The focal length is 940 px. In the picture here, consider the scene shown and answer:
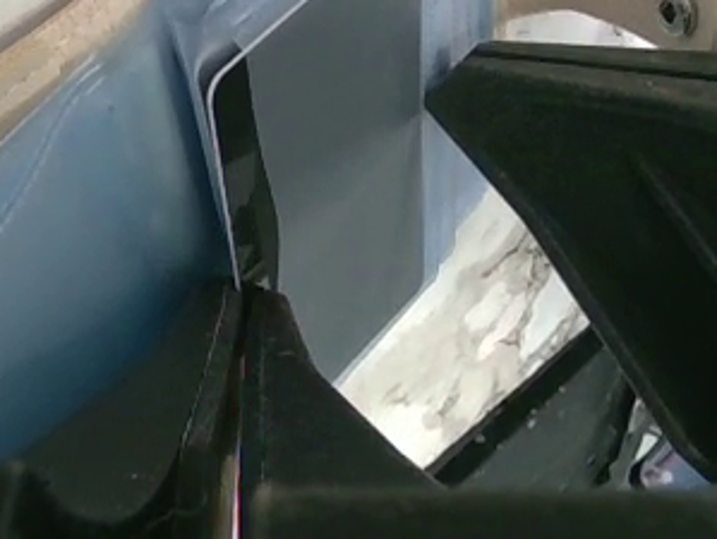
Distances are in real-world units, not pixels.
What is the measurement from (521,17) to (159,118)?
113 millimetres

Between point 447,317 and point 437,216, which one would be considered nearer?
point 437,216

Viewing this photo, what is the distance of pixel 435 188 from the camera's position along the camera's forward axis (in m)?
0.200

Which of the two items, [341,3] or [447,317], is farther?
[447,317]

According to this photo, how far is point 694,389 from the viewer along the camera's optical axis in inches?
6.38

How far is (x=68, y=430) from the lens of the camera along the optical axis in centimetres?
8.8

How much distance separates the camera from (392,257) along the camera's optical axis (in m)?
0.196

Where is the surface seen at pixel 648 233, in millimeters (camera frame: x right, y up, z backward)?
(47, 6, -158)

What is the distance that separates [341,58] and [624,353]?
70 millimetres

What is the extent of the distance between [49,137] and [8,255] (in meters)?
0.015

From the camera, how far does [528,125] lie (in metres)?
0.163

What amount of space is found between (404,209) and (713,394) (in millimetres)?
66

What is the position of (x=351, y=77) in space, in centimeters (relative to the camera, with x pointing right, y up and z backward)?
(-0.1, 3.2, -15.7)

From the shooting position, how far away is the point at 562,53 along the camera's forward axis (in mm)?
163

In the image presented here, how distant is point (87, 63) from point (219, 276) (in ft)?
0.152

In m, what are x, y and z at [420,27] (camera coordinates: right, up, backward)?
(0.011, 0.044, -0.169)

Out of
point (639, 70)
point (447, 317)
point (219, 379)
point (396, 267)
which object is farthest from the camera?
point (447, 317)

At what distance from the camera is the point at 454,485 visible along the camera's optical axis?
0.321 metres

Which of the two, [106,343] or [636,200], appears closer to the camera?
[106,343]

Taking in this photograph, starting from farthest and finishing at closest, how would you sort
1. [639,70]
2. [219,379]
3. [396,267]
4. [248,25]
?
[396,267]
[639,70]
[248,25]
[219,379]

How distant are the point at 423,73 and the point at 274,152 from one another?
0.142 ft

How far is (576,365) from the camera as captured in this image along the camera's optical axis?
389 mm

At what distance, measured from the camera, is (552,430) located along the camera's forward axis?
0.381 m
